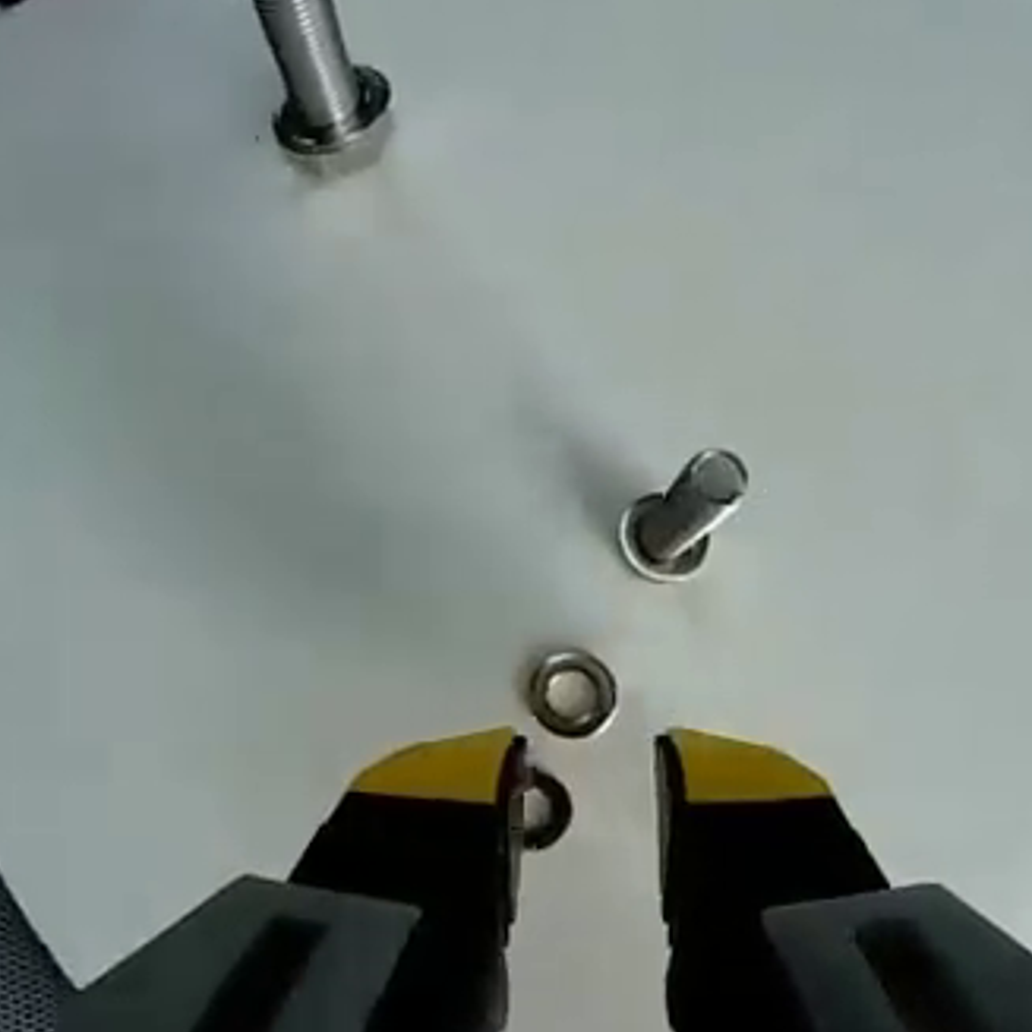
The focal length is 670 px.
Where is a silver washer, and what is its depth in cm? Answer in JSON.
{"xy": [569, 661], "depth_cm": 13.5}
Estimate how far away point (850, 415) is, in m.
0.156
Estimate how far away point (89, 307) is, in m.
0.162
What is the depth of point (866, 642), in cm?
13.9
